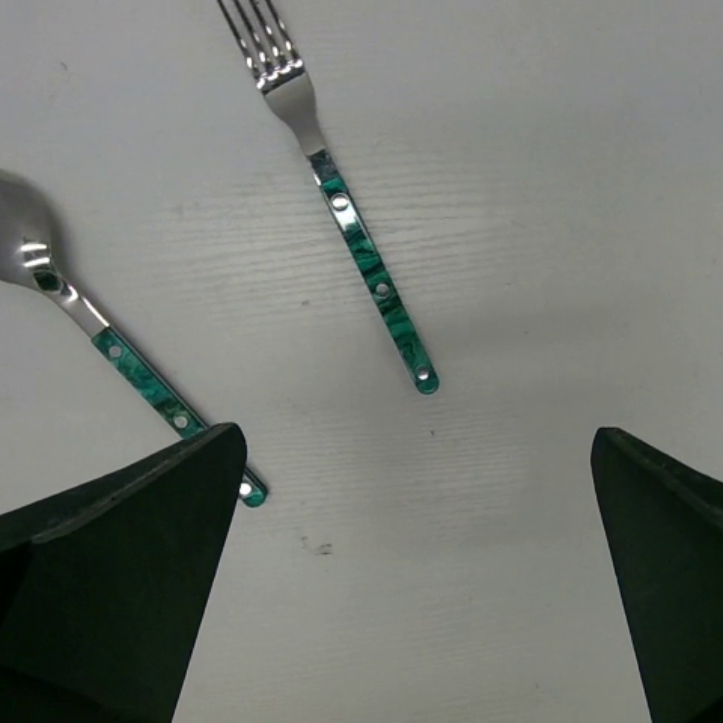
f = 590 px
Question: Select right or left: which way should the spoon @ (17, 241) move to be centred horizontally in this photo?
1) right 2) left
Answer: 1

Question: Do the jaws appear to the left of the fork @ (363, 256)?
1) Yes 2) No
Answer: 2

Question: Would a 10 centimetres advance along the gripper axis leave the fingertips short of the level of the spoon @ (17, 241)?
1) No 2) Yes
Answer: 2

